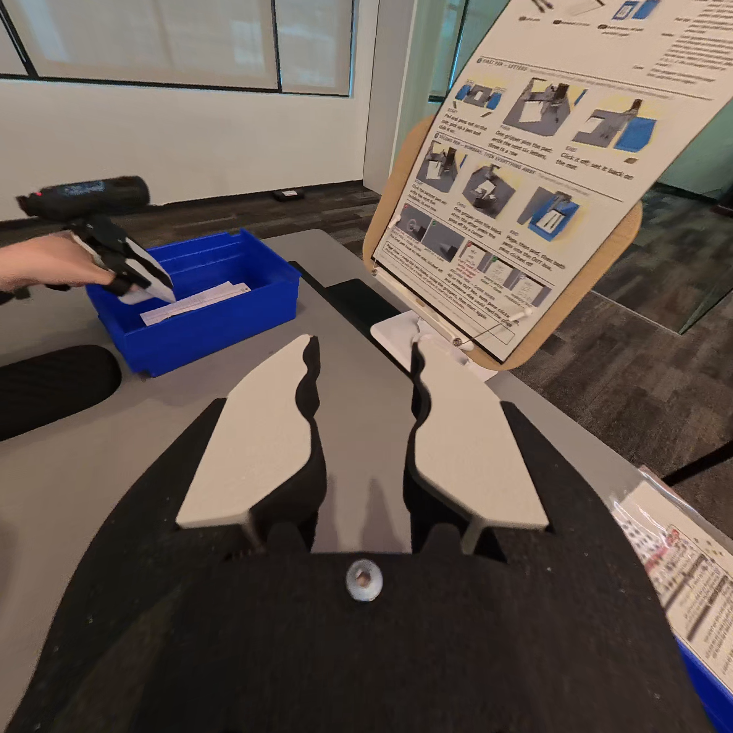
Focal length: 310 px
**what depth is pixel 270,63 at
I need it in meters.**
2.41 m

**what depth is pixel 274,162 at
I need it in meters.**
2.79 m

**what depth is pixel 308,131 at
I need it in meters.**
2.81 m

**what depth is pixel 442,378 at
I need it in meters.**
0.10 m

